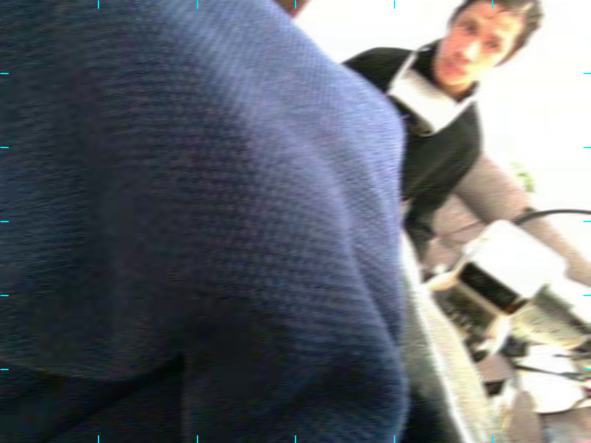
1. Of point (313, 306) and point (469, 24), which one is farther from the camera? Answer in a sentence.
Between point (469, 24) and point (313, 306), the greater distance from the camera belongs to point (469, 24).
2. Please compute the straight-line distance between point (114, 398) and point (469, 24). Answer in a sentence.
The actual distance between point (114, 398) and point (469, 24) is close to 948mm.
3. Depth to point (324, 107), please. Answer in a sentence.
The z-distance from the camera to point (324, 107) is 62mm.
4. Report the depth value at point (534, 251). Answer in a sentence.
The camera sees point (534, 251) at a depth of 265mm.
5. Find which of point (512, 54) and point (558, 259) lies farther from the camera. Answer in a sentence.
Between point (512, 54) and point (558, 259), the greater distance from the camera belongs to point (512, 54).
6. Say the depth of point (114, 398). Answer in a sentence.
Measured from the camera, point (114, 398) is 70mm away.
